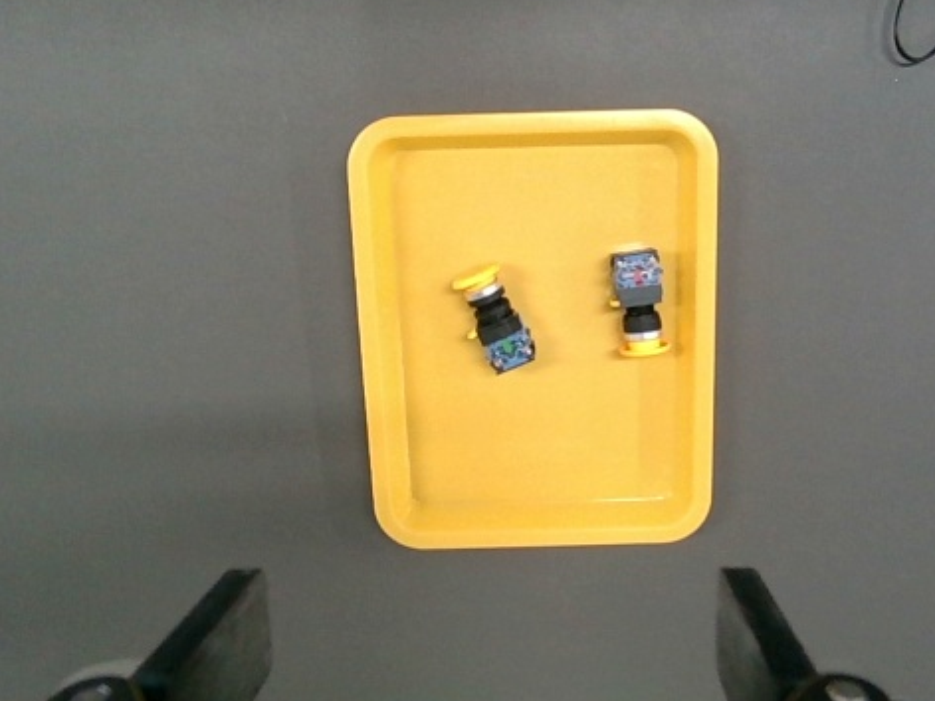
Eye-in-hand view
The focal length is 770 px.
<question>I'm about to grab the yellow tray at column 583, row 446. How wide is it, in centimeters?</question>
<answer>26.5 centimeters.</answer>
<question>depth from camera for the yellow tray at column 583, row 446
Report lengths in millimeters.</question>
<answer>621 millimeters.</answer>
